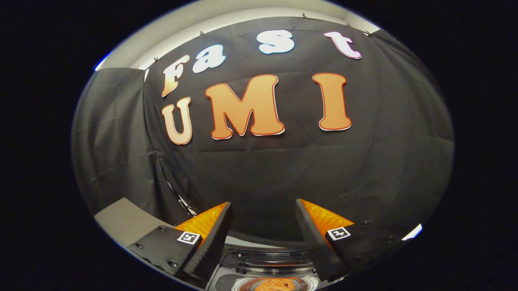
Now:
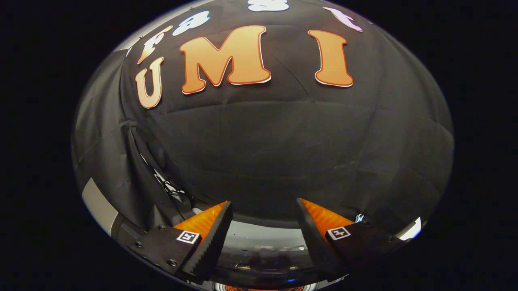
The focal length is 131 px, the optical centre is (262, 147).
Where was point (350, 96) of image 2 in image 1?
[349, 137]
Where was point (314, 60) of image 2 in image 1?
[318, 109]
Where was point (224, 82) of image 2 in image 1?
[248, 132]
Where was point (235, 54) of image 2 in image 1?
[255, 107]
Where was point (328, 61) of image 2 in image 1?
[329, 107]
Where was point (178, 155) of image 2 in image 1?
[204, 186]
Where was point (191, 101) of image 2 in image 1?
[219, 145]
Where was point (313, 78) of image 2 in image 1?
[317, 126]
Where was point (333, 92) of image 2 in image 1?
[334, 136]
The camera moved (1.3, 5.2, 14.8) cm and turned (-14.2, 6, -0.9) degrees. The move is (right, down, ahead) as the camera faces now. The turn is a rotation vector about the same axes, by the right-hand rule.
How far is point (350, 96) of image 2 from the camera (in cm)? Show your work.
In image 1: (349, 137)
Lens distortion: too large to triangulate
Depth ≈ 39.5 cm
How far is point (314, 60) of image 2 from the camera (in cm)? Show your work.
In image 1: (318, 109)
Lens distortion: too large to triangulate
Depth ≈ 35.1 cm
